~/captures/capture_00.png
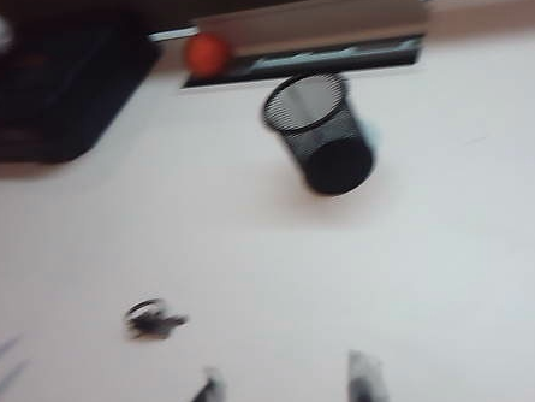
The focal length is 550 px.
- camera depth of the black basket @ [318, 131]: 51 centimeters
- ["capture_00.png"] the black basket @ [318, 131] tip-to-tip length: 13 centimeters
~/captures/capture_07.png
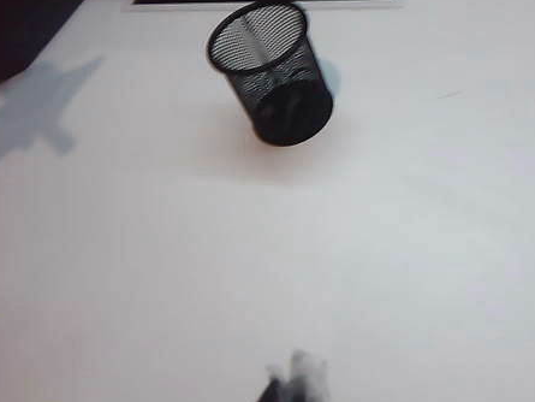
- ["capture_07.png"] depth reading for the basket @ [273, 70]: 44 centimeters
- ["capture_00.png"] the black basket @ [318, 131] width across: 7 centimeters
